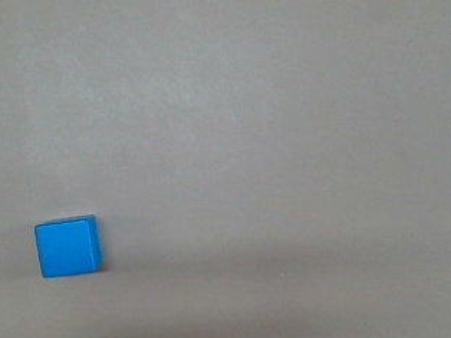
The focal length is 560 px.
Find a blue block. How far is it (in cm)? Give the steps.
Pixel: (68, 242)
Opposite edges: (39, 252), (98, 242)
Size in the image = √((98 - 39)² + (252 - 242)²) = 60 px
Actual size ≈ 5.5 cm
Distance = focal length · actual size / size in the image = 560 · 5.5 / 60 = 51.3 cm
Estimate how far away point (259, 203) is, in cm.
55.5
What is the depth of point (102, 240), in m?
0.556
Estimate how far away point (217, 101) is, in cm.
54.0
